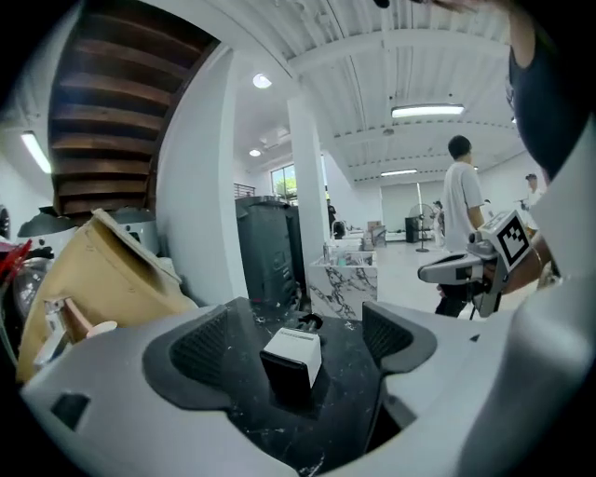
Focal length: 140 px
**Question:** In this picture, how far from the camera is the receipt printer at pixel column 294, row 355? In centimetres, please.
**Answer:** 14.4cm.

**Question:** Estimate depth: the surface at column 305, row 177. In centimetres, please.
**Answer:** 127.9cm.

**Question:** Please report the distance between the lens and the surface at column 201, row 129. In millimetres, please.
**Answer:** 689mm.

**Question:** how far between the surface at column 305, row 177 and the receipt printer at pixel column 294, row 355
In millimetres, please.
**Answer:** 1350mm.

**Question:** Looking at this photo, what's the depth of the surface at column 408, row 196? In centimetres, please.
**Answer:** 441.6cm.

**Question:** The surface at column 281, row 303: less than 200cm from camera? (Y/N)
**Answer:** Y.

